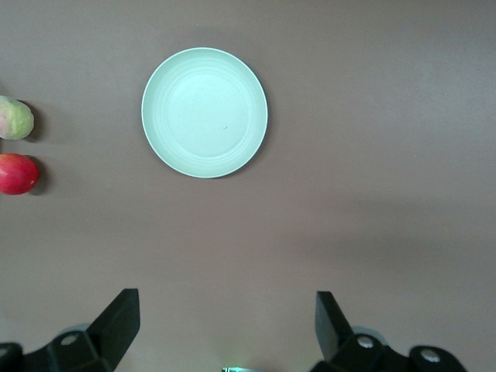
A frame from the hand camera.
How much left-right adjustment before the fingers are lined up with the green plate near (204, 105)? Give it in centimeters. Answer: left: 6.9
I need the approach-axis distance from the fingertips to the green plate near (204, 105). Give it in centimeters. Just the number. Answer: 40.9
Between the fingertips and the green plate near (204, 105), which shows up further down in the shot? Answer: the fingertips
